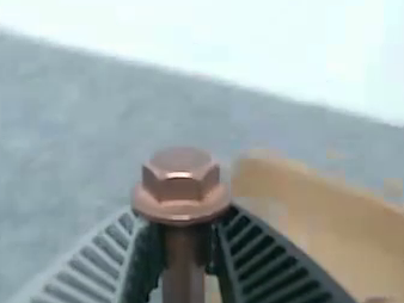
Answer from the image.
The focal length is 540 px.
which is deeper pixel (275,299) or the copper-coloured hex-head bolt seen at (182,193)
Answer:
copper-coloured hex-head bolt seen at (182,193)
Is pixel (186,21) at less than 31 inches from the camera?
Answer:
Yes
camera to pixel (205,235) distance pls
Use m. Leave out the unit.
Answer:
0.122
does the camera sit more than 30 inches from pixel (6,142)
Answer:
No
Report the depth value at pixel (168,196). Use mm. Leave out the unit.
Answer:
118
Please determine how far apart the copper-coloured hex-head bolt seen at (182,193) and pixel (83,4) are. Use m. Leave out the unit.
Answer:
0.400
